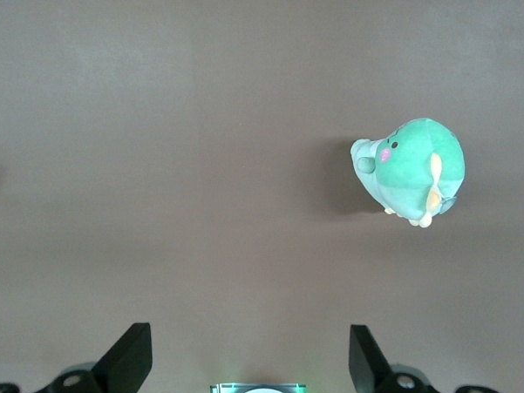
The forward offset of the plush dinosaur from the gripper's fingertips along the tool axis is two hundred thirty-eight millimetres.
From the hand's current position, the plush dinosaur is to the right.
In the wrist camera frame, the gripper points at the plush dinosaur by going up.
